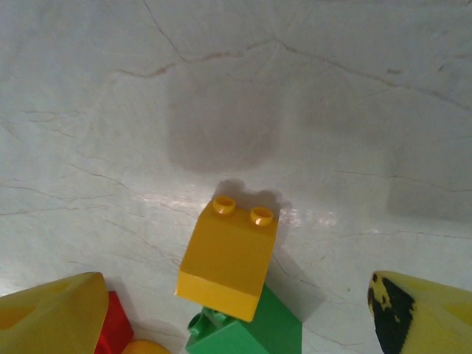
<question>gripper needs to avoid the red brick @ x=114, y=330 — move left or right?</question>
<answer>right</answer>
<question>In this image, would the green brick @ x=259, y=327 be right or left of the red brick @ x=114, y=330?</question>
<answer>right</answer>
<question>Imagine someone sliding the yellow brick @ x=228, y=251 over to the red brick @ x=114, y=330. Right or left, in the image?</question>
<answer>left</answer>
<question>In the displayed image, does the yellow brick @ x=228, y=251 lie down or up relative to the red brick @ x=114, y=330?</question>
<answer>up</answer>
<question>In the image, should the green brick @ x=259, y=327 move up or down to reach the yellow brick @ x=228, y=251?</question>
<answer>up</answer>
